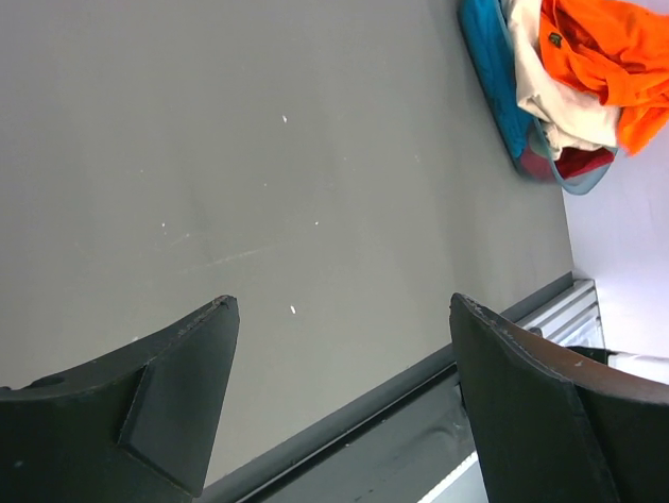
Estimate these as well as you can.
Work out how far the point at x=191, y=218 is from the camera's viewpoint. (in centimetres) Just the number.
35.3

Work out how far the point at x=329, y=263 is from the camera's viewpoint. (in centimetres) Just the number.
43.3

Work out how far the point at x=378, y=177 is from the camera's viewpoint. (in centimetres) Just the number.
47.3

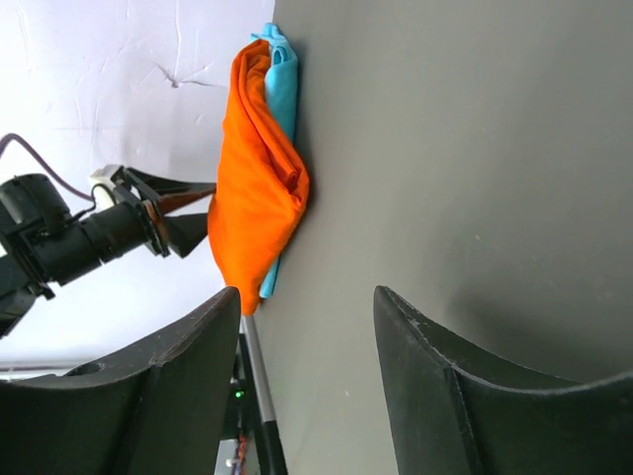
Work out how far the point at x=300, y=230 is from the camera's viewpoint. (in centimetres) Just the number.
32.9

Work out how far the point at x=429, y=355 is from the camera's viewpoint. (in centimetres) Just the number.
8.4

Work out how far the point at x=232, y=456 is from the camera's viewpoint. (in centimetres) Just the number.
44.1

